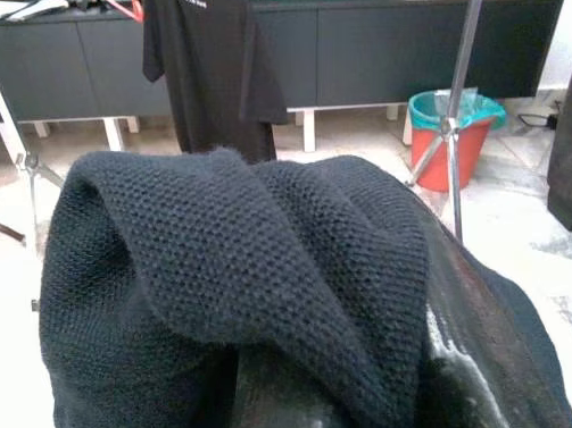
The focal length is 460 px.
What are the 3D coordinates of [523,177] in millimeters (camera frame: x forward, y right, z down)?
(1519, 787, -122)

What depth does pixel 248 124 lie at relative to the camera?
98.5 centimetres

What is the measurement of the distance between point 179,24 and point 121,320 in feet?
3.358

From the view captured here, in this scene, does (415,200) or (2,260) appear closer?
(415,200)

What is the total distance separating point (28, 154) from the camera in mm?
1083

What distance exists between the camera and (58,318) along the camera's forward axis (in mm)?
78

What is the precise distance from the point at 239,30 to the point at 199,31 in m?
0.131

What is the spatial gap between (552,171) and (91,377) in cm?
145.9

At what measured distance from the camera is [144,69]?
114.0cm

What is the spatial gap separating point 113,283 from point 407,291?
4.8 centimetres

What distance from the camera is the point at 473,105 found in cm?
137.1

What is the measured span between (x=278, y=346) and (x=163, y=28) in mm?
1073

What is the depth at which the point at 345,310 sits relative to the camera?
59 mm

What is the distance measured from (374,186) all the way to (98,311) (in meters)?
0.051

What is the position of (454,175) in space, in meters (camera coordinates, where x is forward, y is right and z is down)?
(1.142, 0.419, -0.098)

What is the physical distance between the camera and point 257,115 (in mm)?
943

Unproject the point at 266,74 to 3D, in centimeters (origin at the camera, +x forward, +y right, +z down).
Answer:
(90.1, -3.9, -28.0)

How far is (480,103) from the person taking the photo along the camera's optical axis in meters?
1.384

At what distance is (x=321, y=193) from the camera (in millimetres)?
63

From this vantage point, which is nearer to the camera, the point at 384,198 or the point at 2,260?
the point at 384,198
